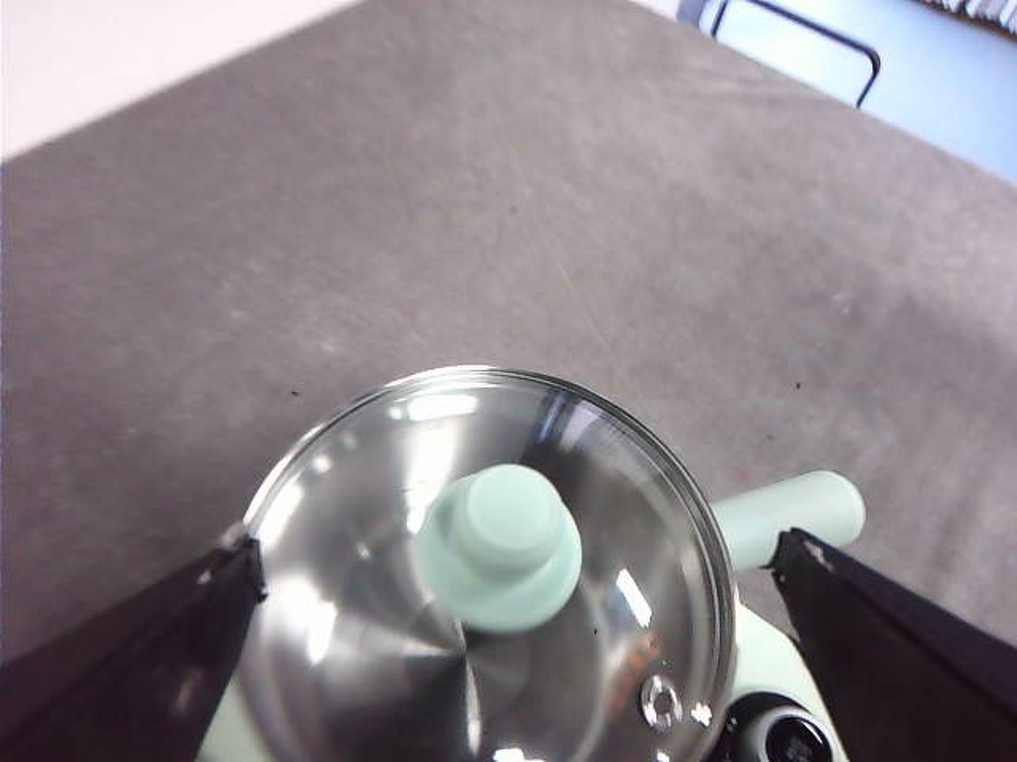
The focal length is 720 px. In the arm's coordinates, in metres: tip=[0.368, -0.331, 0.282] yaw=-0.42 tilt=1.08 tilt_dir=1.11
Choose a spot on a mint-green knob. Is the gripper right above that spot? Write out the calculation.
Mint-green knob: pixel (496, 543)
Spot straight below the gripper: (495, 728)
Offset right in the image ~ -0.002 m
Offset up in the image ~ 0.036 m
Image right, in the arm's axes = (cos(yaw), sin(yaw)) = (cos(-0.42), sin(-0.42)) = (0.913, -0.408)
Image up, in the arm's axes = (-sin(yaw), cos(yaw)) = (0.408, 0.913)
Move = offset right * image right + offset up * image up = -0.002 * (0.913, -0.408) + 0.036 * (0.408, 0.913) = (0.013, 0.034) m
New position = tip + move = (0.368, -0.331) + (0.013, 0.034) = (0.381, -0.297) m
Length of the move = sqrt(0.013**2 + 0.034**2) = 0.036 m
Lined up (within 0.02 m)? 0.036 >= 0.02, so no
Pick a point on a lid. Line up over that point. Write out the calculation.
Lid: pixel (398, 516)
Spot straight below the gripper: (495, 728)
Offset right in the image ~ -0.032 m
Offset up in the image ~ 0.060 m
Image right, in the arm's axes = (cos(yaw), sin(yaw)) = (cos(-0.42), sin(-0.42)) = (0.913, -0.408)
Image up, in the arm's axes = (-sin(yaw), cos(yaw)) = (0.408, 0.913)
Move = offset right * image right + offset up * image up = -0.032 * (0.913, -0.408) + 0.060 * (0.408, 0.913) = (-0.005, 0.068) m
New position = tip + move = (0.368, -0.331) + (-0.005, 0.068) = (0.363, -0.263) m
Length of the move = sqrt((-0.005)**2 + 0.068**2) = 0.068 m
Lined up before the move (within 0.02 m)? 0.068 >= 0.02, so no
